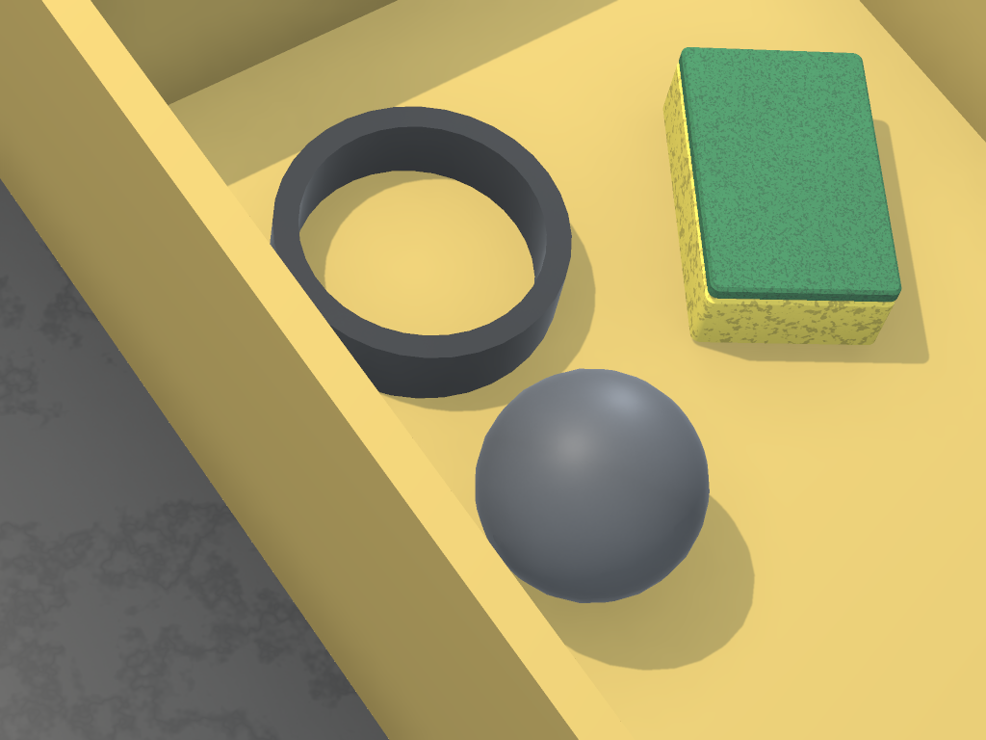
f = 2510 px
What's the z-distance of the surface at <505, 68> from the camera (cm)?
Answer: 82.8 centimetres
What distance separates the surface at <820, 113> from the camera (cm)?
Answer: 79.5 centimetres
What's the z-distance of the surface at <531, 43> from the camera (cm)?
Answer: 83.5 centimetres
